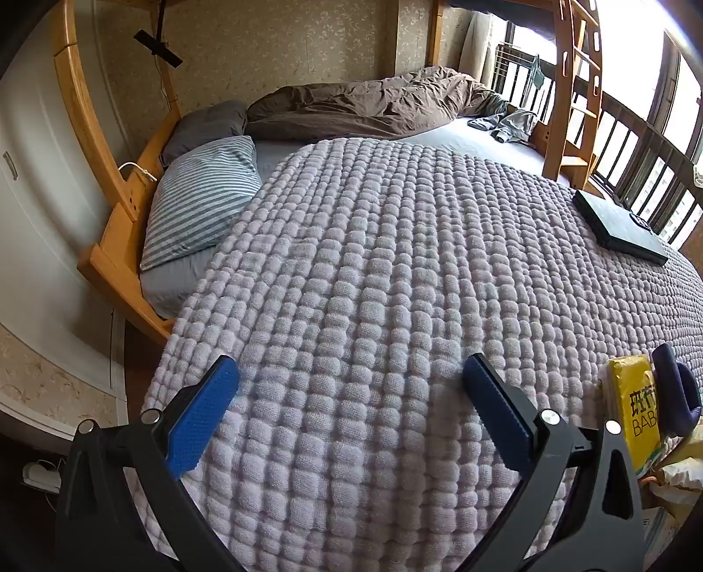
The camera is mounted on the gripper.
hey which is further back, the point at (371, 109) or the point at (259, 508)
the point at (371, 109)
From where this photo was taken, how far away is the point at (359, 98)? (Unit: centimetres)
124.5 cm.
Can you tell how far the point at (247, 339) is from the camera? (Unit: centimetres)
About 11.6 cm from the camera.
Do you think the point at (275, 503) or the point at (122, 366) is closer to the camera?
Should be the point at (275, 503).
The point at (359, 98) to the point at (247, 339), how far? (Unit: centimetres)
It comes to 156.4 cm.
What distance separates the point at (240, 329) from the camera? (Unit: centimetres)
11.9 cm.
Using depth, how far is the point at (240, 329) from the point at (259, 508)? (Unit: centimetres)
8.1 cm or so.
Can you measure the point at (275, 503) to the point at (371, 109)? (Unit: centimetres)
Looks like 152.4 cm.
